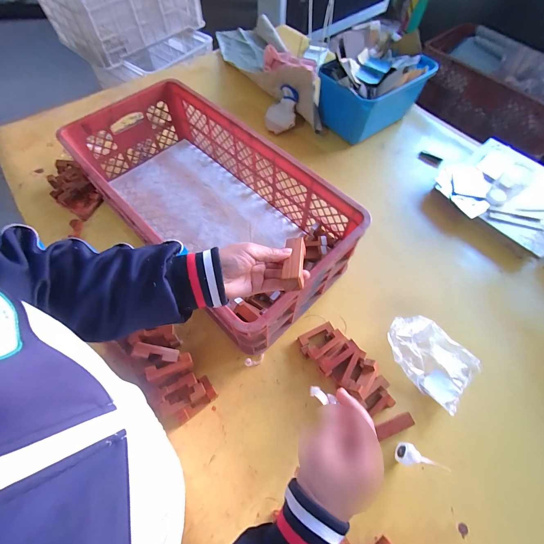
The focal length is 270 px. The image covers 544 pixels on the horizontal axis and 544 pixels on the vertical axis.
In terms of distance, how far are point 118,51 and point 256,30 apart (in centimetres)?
57.6

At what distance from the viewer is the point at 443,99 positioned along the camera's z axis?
1.141 metres

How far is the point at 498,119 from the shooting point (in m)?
1.056

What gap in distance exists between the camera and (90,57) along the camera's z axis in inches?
46.19

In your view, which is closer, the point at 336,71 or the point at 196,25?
the point at 336,71

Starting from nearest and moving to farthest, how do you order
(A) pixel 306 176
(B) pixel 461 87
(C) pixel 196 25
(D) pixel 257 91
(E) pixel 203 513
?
(E) pixel 203 513 → (A) pixel 306 176 → (D) pixel 257 91 → (B) pixel 461 87 → (C) pixel 196 25

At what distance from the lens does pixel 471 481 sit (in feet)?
1.536

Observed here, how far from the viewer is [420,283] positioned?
657 mm

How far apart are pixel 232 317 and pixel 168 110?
0.641m

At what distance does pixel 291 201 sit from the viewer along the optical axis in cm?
65.3

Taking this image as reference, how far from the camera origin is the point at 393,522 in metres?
0.448

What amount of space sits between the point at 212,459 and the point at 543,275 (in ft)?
2.727

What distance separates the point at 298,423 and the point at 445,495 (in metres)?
0.264

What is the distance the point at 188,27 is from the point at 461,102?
1257mm

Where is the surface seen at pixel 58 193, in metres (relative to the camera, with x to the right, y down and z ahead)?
(-0.558, -0.206, 0.714)

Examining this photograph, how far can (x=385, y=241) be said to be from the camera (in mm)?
700

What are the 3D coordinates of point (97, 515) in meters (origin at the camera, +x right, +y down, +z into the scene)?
(-0.109, 0.151, 0.170)

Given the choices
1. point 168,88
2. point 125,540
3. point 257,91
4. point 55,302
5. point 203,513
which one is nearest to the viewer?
point 125,540

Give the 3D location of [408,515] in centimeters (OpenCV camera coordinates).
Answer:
(22.5, 40.3, 45.1)

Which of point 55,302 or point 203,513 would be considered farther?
point 203,513

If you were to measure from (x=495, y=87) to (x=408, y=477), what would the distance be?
1.299 m

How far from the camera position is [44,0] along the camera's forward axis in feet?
3.475

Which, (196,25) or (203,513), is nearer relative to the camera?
(203,513)
